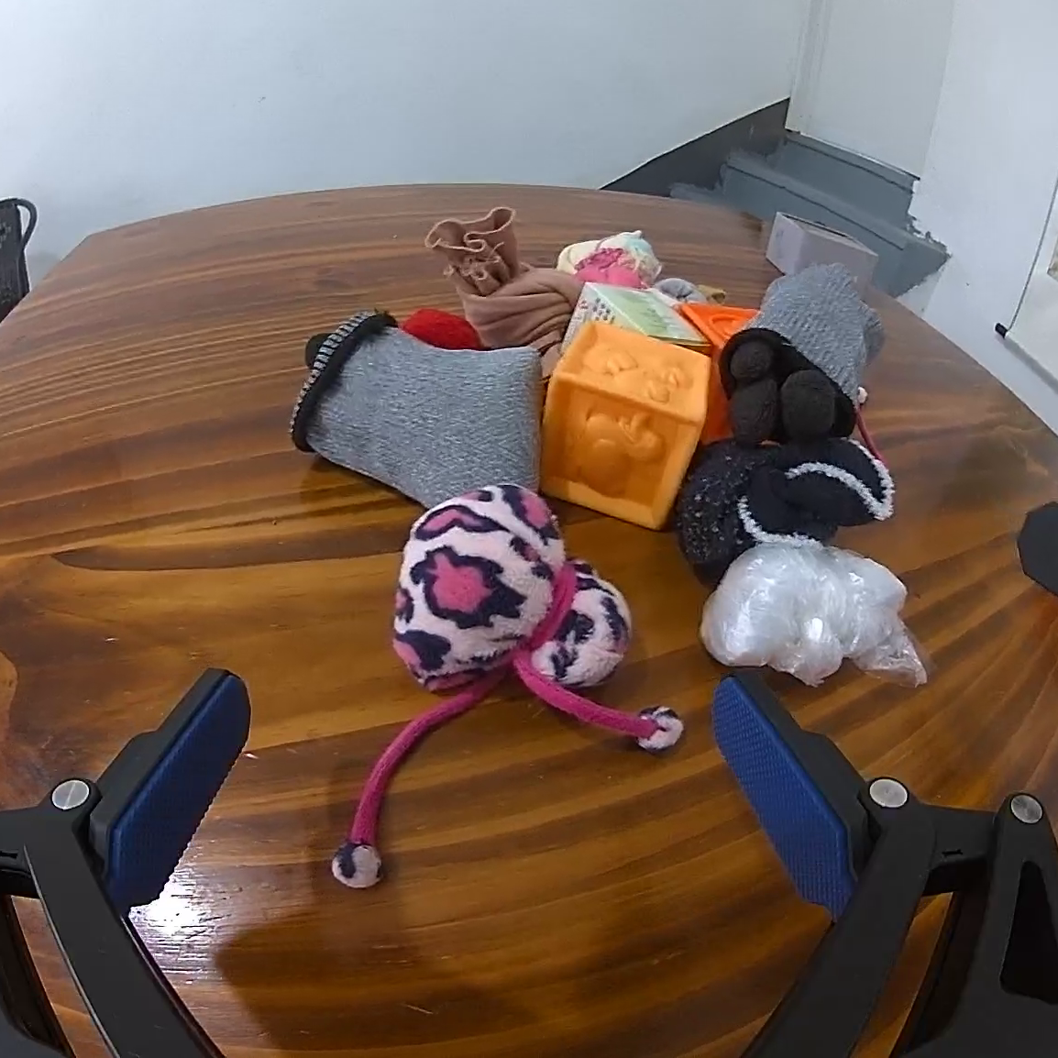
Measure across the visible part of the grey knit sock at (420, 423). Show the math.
True size ≈ 5.6 cm
Edges: (405, 493), (438, 349)
Apparent size = √((438 - 405)² + (493 - 349)²) = 148 px
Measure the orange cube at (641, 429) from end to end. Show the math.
True size ≈ 5.4 cm
Edges: (545, 398), (695, 447)
Apparent size = √((695 - 545)² + (447 - 398)²) = 158 px
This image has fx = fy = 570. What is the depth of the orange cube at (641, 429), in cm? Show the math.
Distance from the camera = focal length · true size / apparent size = 570 · 5.4 / 158 = 19.5 cm
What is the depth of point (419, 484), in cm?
19.5
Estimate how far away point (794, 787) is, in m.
0.072
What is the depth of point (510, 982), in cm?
9.7
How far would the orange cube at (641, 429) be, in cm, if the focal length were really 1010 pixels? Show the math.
Distance from the camera = focal length · true size / apparent size = 1010 · 5.4 / 158 = 34.5 cm
